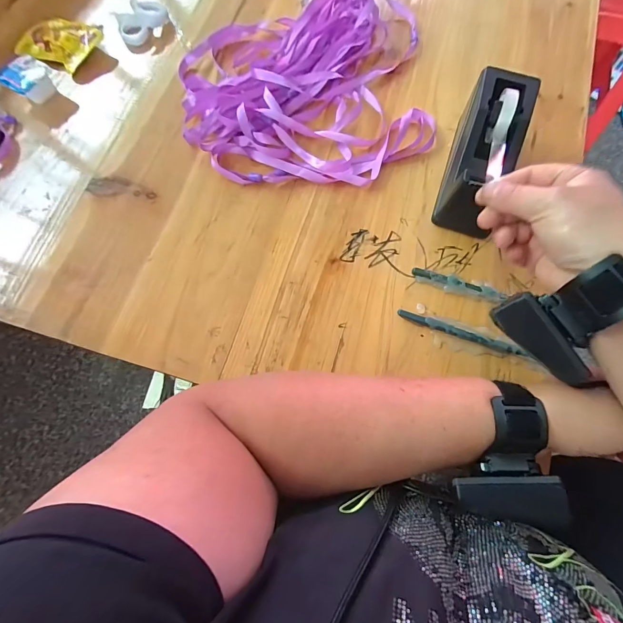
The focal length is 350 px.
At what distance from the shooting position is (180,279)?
35.0 cm

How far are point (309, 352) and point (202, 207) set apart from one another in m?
0.194

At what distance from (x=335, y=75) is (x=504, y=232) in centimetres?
28.8

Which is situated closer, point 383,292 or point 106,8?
point 383,292

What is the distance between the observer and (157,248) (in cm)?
36.5

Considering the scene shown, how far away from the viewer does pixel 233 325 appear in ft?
1.095

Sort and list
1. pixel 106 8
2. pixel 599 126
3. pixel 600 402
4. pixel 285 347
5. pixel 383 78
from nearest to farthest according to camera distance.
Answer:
pixel 600 402, pixel 285 347, pixel 383 78, pixel 106 8, pixel 599 126

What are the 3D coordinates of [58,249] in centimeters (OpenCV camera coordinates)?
(-25.5, -6.2, 36.9)

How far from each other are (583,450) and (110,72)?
636 millimetres

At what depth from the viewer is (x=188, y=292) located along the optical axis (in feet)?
1.131

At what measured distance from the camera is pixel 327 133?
15.39 inches

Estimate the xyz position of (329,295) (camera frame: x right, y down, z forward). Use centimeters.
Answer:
(1.8, -1.5, 33.9)

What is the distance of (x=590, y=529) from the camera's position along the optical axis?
0.464m

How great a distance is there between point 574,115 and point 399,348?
1.204 feet

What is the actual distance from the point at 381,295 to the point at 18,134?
447 mm

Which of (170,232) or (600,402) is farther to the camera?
(170,232)

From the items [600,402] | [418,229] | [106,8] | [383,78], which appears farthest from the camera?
[106,8]

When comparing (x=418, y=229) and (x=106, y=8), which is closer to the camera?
(x=418, y=229)

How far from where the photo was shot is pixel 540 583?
7.31 inches

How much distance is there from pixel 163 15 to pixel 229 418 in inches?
20.42

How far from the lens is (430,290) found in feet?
1.100

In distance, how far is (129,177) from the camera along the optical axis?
1.300 ft

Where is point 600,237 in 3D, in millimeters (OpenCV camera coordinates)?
(174, -45, 199)
